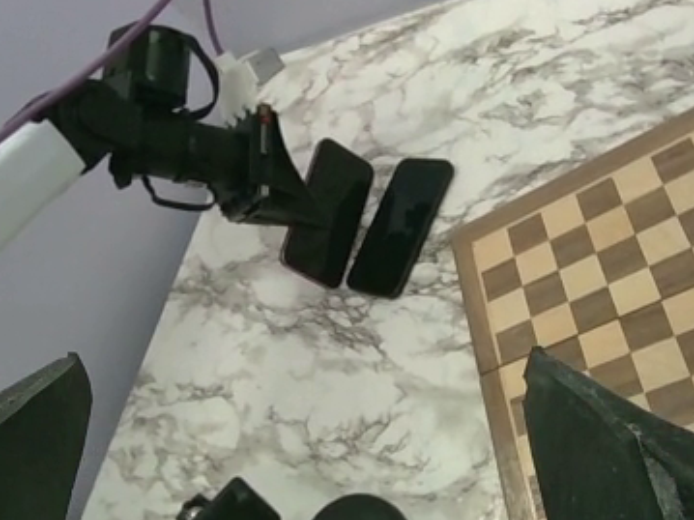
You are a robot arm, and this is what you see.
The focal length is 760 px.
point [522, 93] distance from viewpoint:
73cm
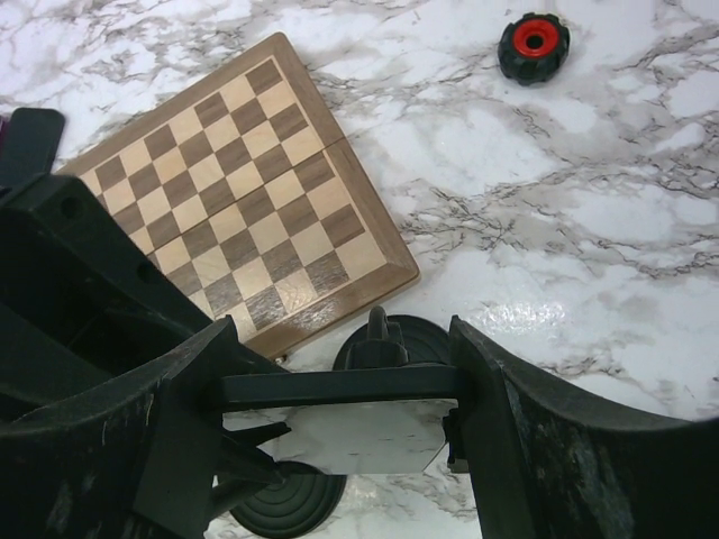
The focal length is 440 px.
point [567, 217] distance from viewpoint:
37cm
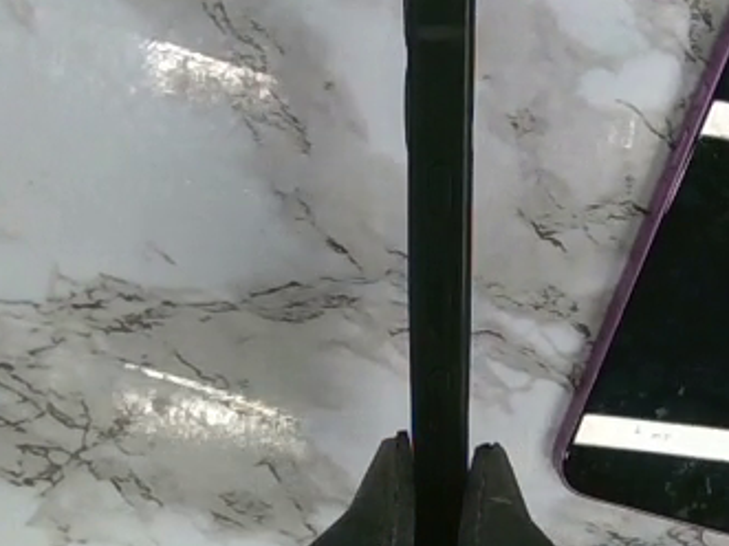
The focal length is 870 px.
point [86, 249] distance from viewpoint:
22cm
